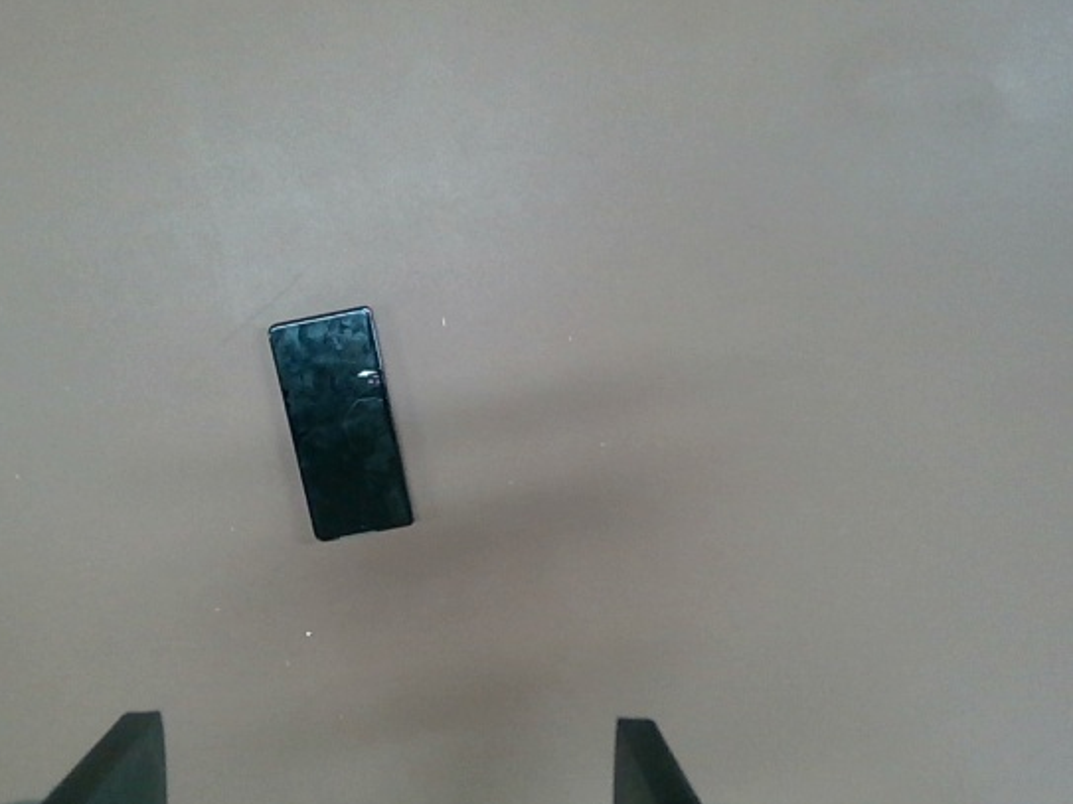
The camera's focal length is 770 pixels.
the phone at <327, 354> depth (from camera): 52.9 centimeters
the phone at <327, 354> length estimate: 15.5 centimeters
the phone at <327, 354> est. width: 6.9 centimeters
